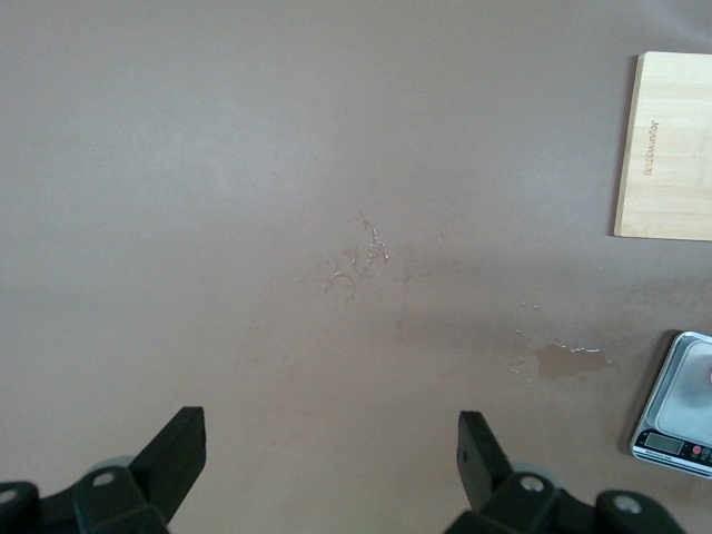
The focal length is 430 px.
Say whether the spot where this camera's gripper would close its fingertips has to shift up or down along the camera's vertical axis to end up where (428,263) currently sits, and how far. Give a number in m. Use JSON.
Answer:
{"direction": "up", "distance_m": 0.074}

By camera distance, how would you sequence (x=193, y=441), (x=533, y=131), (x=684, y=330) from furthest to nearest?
(x=684, y=330) > (x=533, y=131) > (x=193, y=441)

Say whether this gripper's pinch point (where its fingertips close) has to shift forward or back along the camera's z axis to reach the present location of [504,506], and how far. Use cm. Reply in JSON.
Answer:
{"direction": "back", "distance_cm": 6.8}

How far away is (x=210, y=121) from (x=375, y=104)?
0.221 m

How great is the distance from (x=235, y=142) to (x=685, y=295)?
2.205 feet

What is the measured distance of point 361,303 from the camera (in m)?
0.613

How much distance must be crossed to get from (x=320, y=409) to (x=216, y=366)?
0.542ft

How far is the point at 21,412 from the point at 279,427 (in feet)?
1.249

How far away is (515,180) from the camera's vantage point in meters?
0.589

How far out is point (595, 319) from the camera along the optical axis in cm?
62.1

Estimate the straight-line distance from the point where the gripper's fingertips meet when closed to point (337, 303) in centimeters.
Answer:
44.9

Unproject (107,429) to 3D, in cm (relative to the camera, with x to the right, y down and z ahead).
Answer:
(-37.6, 23.6, 63.7)

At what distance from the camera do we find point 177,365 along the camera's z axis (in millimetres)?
624

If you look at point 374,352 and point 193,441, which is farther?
point 374,352

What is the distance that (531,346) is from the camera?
0.626 meters

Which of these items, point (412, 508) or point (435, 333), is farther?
point (412, 508)

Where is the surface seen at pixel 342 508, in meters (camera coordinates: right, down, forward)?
(-0.027, 0.367, 0.663)

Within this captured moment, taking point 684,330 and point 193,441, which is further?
point 684,330

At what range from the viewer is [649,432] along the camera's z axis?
623mm

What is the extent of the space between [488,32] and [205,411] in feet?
2.158

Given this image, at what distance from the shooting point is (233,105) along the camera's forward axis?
1.867 ft

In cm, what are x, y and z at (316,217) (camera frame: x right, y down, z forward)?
(-5.9, -7.5, 59.4)

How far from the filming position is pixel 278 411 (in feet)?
2.088

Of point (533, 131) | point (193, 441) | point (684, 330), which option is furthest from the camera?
point (684, 330)

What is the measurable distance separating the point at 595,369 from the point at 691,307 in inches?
6.40

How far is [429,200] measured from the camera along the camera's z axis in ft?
1.943

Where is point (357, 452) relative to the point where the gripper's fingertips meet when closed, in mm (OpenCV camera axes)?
(8, 210, 484)
